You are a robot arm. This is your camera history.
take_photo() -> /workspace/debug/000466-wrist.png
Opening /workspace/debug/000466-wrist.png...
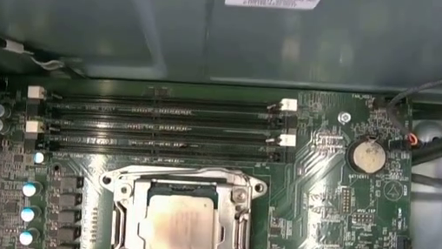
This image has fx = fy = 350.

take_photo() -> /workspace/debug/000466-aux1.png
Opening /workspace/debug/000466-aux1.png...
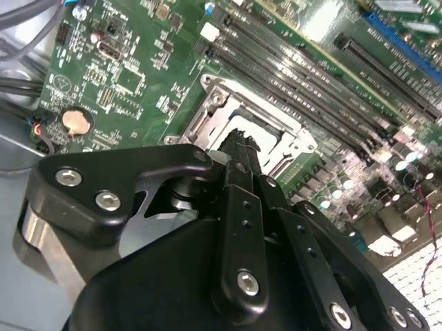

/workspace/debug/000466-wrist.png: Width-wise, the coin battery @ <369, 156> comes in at 0.9 in.
